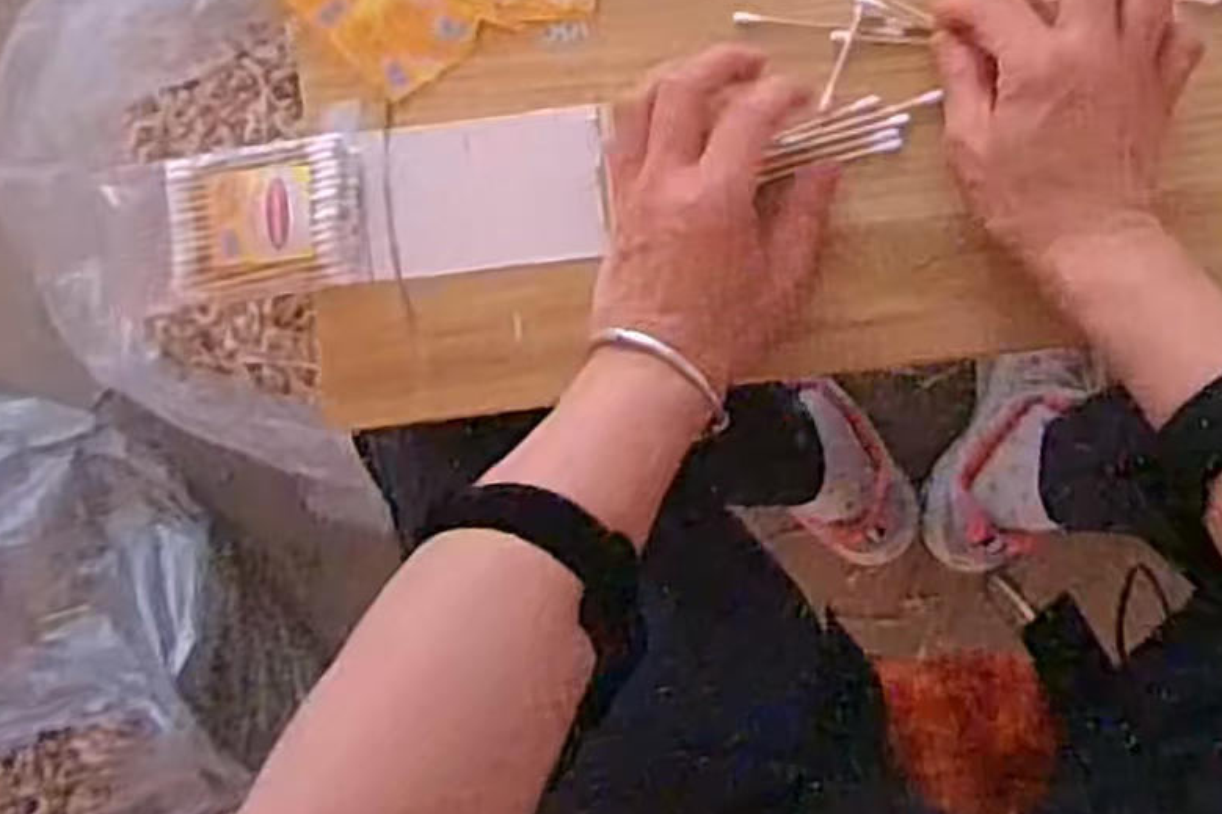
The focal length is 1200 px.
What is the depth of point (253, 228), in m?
0.453
